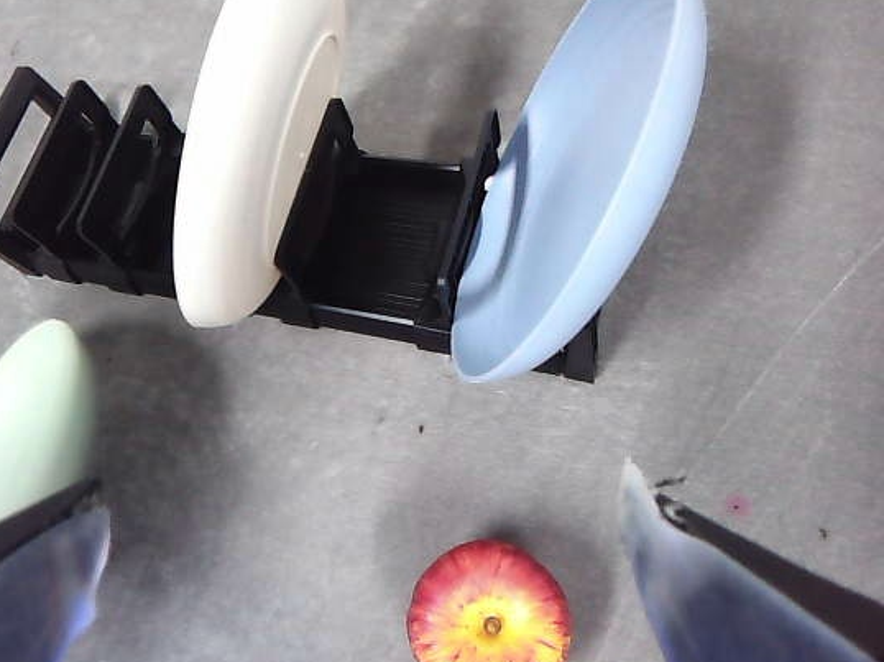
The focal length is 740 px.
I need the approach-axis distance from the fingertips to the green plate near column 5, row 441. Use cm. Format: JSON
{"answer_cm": 24.5}
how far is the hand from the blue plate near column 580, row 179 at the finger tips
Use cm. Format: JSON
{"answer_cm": 27.0}
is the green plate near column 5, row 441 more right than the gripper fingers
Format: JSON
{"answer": false}
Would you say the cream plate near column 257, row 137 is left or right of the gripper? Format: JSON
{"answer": "left"}
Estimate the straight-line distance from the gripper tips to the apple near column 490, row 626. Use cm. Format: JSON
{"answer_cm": 19.8}
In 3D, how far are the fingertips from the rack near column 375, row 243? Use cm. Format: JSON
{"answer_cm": 33.3}
